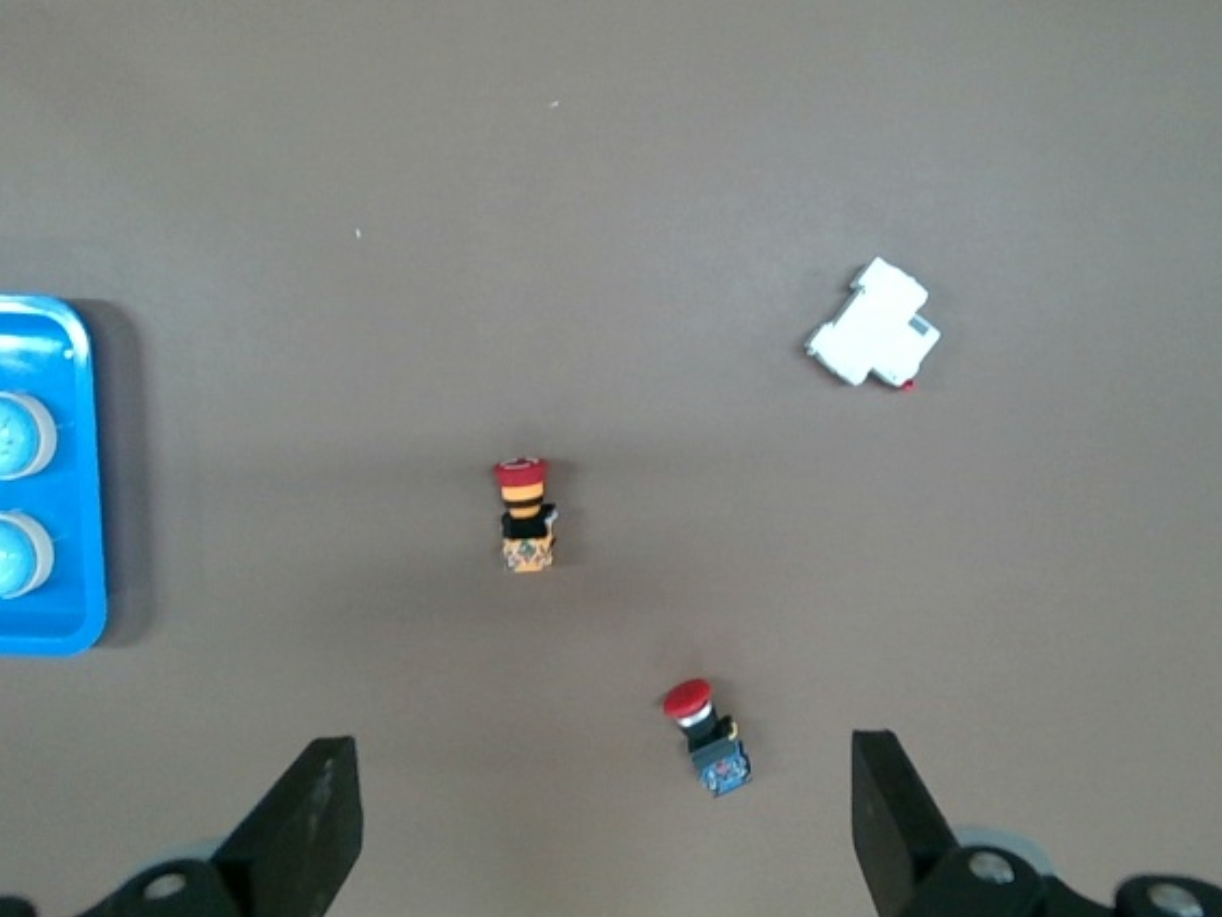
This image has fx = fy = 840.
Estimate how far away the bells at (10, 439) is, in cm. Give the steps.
Real size ≈ 6.2 cm
Edge pixels: (10, 392), (10, 479)
Apparent size = 479 - 392 = 87 px
Distance = focal length * real size / apparent size = 840 * 6.2 / 87 = 59.9 cm
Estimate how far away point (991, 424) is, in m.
0.59
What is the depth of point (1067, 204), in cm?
57.1
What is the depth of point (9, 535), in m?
0.60
